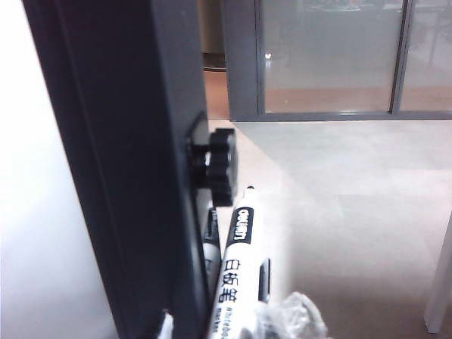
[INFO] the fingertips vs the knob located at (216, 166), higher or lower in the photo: Lower
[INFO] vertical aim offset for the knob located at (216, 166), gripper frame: Up 3.9 cm
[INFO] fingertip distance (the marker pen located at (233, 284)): 1.4 cm
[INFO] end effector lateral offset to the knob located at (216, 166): Right 0.1 cm
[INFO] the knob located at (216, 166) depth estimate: 8.7 cm
